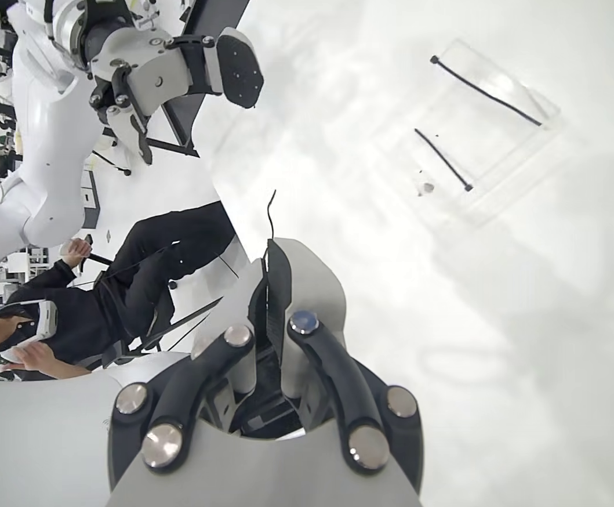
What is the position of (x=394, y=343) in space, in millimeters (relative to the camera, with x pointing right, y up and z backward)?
(85, -90, -290)

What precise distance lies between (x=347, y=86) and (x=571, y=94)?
0.644 ft

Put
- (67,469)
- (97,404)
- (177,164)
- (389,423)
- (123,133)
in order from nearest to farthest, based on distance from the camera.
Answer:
1. (389,423)
2. (123,133)
3. (67,469)
4. (97,404)
5. (177,164)

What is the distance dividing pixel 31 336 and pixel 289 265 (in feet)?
4.00

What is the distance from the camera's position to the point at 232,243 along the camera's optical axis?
4.078 ft

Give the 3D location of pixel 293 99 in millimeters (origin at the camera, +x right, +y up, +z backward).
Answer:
(-19, 198, -351)

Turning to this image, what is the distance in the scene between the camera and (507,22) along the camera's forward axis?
0.21m

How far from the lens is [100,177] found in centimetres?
266.9

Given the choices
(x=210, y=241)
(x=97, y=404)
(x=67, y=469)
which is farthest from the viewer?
(x=210, y=241)

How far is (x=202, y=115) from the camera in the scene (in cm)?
48.6

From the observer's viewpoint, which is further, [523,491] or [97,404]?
[97,404]

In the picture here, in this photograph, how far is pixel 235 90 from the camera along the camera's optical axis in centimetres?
23.1

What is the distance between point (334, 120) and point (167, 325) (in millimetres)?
1002

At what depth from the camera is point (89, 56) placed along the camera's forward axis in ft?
0.69

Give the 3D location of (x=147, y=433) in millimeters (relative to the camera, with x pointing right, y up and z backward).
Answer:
(-35, -40, -60)

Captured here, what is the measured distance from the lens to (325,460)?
2.32 inches

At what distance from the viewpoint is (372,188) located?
29.5 centimetres

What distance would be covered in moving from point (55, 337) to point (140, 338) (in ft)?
0.89

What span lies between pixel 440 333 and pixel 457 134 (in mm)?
175

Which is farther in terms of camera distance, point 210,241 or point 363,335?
point 210,241

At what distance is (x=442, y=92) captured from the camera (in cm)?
24.7

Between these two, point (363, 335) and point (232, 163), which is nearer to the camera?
point (363, 335)

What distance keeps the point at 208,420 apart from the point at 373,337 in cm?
25.7
